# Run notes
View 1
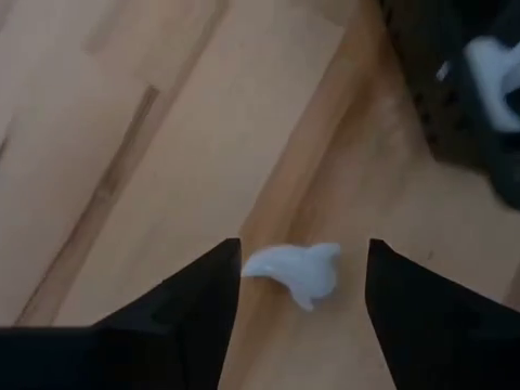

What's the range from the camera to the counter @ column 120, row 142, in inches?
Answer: 4.8 in.
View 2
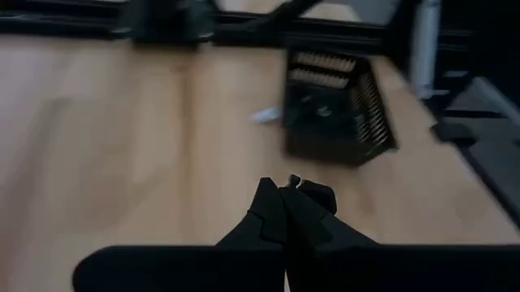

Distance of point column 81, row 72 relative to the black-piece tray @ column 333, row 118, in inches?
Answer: 12.0 in.
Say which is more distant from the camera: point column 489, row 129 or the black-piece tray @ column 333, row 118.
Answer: Point column 489, row 129.
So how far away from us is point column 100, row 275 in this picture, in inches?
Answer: 1.4 in.
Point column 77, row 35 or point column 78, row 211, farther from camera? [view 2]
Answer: Point column 77, row 35.
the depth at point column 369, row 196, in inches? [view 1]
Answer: 4.7 in.
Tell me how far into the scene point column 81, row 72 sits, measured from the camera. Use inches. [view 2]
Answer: 12.3 in.
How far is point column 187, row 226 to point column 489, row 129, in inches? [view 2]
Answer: 84.3 in.
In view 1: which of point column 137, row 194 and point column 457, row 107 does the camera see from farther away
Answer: Point column 137, row 194.
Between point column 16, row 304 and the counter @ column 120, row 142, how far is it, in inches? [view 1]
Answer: 2.6 in.
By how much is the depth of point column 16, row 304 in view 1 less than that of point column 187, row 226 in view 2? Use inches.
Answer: 3.8 in.
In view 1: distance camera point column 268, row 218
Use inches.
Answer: 4.7 in.
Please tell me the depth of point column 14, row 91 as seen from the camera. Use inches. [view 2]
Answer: 11.0 in.
